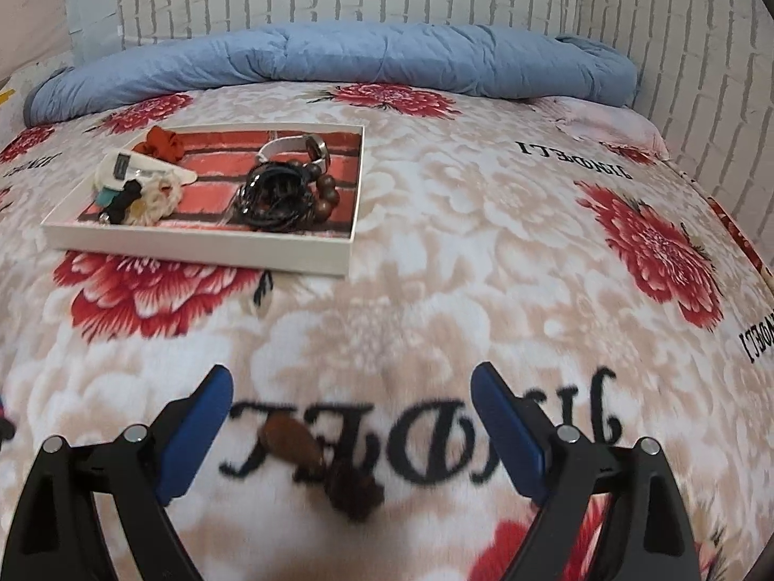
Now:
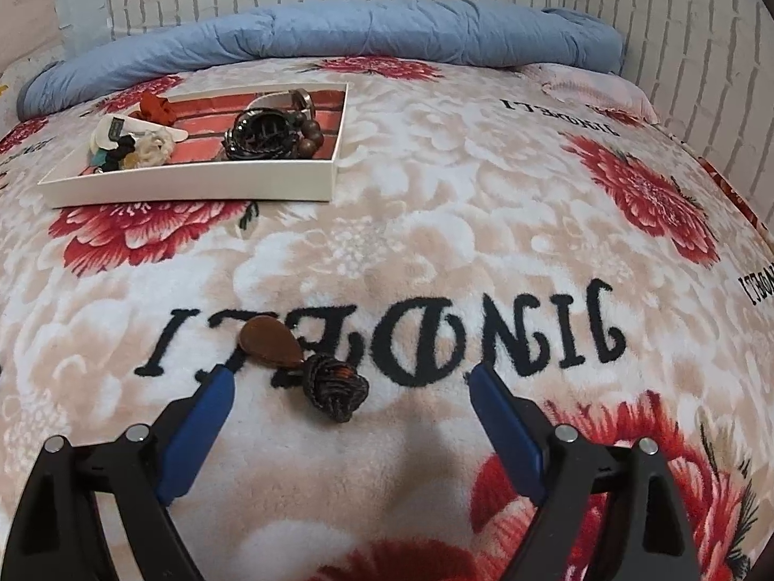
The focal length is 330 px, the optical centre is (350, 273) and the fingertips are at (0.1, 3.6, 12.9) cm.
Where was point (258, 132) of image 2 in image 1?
[271, 189]
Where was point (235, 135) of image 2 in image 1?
[247, 193]
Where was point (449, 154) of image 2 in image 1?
[467, 218]
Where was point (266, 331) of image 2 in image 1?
[286, 430]
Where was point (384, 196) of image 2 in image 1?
[401, 276]
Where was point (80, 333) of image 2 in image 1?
[97, 408]
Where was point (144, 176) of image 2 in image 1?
[153, 236]
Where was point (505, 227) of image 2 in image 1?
[520, 310]
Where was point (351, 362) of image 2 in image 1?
[368, 465]
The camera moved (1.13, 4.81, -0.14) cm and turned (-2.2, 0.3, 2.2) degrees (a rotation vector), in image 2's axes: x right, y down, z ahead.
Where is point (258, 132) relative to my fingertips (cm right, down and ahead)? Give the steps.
Same point in image 1: (271, 189)
Lens distortion: too large to triangulate
Depth by eye: about 26.7 cm
Right of the camera: about -8.2 cm
Down from the camera: about -12.5 cm
Offset = (right, down, depth) - fingertips = (-8.2, -12.5, 26.7) - (0.1, 3.6, 12.9) = (-8.3, -16.1, 13.8) cm
If I closed now, would that point be between the fingertips? no
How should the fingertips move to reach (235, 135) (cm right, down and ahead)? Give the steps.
Same point in image 1: (247, 193)
Lens distortion: too large to triangulate
Depth by eye: about 26.1 cm
Right of the camera: about -10.2 cm
Down from the camera: about -12.2 cm
Offset = (right, down, depth) - fingertips = (-10.2, -12.2, 26.1) - (0.1, 3.6, 12.9) = (-10.3, -15.8, 13.2) cm
If I closed now, would that point be between the fingertips? no
